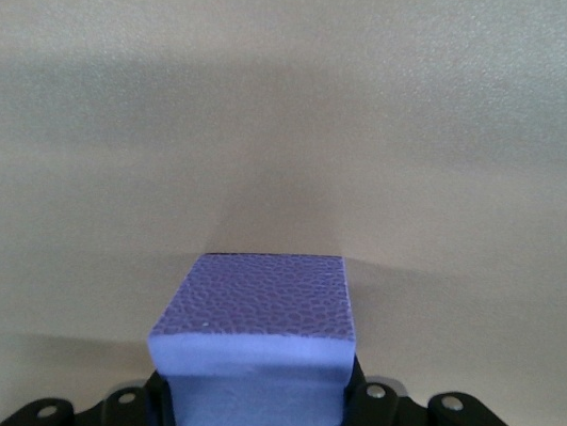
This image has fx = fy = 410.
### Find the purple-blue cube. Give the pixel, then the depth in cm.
(256, 351), 11.1 centimeters

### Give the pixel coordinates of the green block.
Not visible.

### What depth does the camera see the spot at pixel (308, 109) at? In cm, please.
15.4

